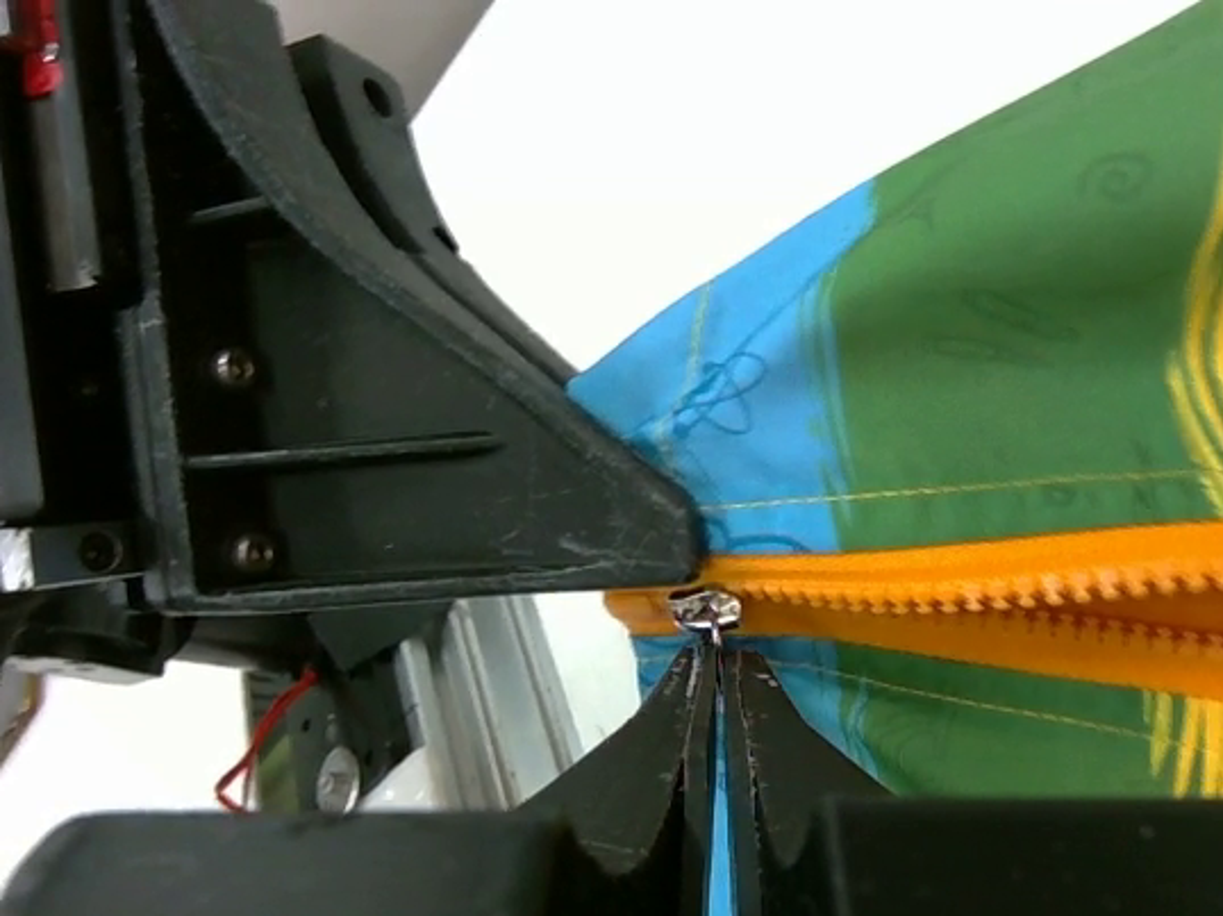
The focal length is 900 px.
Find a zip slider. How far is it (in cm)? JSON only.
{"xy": [705, 612], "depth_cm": 14.3}
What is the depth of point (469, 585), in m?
0.131
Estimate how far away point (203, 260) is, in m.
0.131
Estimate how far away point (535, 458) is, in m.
0.130
